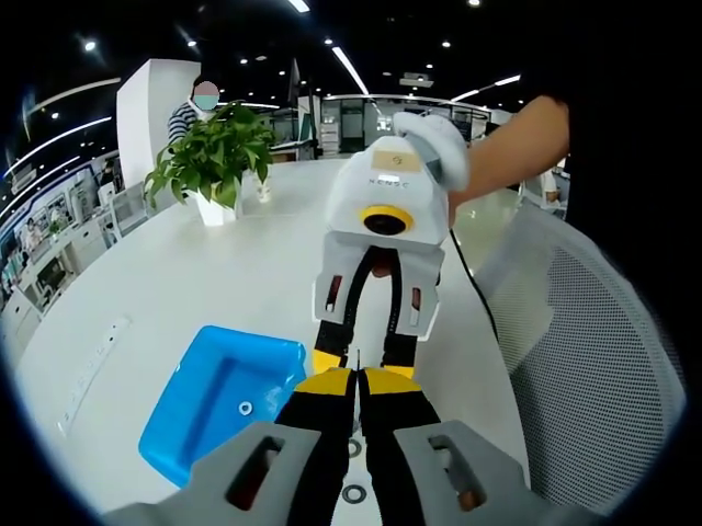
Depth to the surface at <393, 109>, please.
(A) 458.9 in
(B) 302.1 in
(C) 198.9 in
C
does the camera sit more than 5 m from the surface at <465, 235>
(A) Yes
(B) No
B
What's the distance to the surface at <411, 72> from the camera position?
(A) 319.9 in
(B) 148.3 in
B
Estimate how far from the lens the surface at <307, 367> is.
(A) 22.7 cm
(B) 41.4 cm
A
